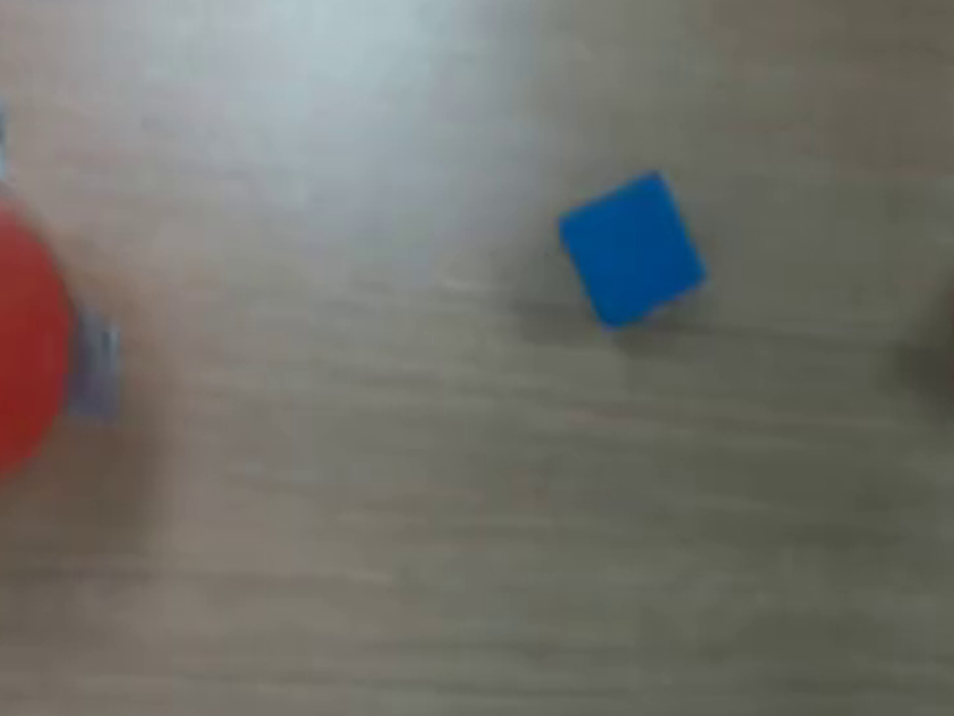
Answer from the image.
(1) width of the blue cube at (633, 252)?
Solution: 24 millimeters, roughly.
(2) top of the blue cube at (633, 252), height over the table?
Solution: Its top is 26 millimeters up.
